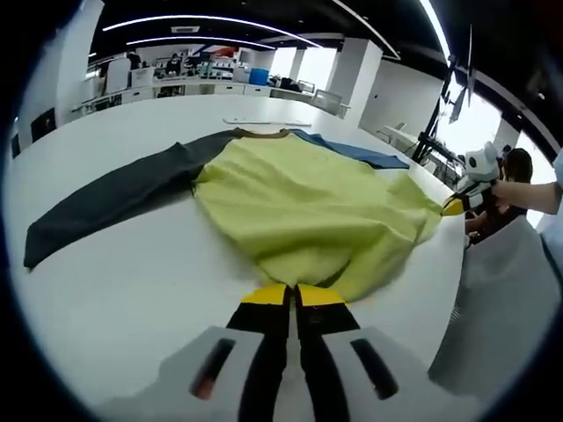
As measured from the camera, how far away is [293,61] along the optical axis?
4.87 metres

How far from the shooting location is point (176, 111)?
0.48 meters

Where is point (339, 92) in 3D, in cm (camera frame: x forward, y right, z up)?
(365.6, 116.7, 267.5)

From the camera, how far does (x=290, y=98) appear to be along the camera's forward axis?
2607 millimetres

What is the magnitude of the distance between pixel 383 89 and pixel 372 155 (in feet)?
15.93

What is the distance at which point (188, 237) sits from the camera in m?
0.15

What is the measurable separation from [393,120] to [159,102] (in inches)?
192.55

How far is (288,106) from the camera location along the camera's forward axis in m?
0.82

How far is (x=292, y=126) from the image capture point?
52.5 centimetres

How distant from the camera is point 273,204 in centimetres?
18.9

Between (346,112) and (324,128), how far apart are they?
3.81 m

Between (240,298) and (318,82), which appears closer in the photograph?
(240,298)

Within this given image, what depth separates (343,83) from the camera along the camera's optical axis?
3500 mm

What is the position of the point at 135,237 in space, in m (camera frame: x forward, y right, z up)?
(0.125, -0.142, -0.029)

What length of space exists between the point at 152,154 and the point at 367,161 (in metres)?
0.46

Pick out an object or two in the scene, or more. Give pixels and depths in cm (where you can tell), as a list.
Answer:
- white table (113, 290)
- dark grey sleeve (106, 198)
- blue sleeve (352, 151): 45.3 cm
- thin white strip (255, 122): 47.1 cm

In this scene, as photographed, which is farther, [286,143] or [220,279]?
[286,143]

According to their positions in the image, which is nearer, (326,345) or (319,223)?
(326,345)
